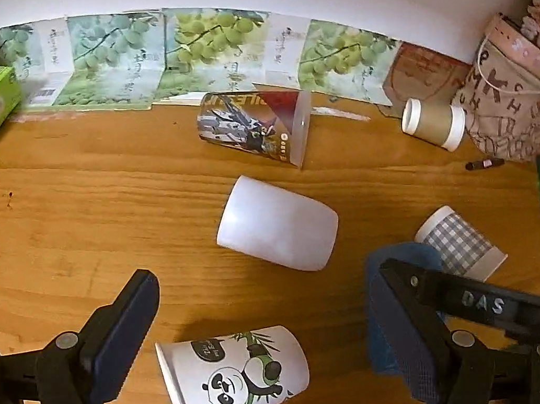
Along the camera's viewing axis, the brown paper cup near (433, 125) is 39.9 centimetres out.
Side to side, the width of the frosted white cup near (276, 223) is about 5.9 centimetres.
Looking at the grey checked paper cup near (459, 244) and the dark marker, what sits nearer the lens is the grey checked paper cup.
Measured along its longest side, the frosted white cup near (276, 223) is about 8.9 centimetres.
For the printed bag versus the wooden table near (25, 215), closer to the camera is the wooden table.
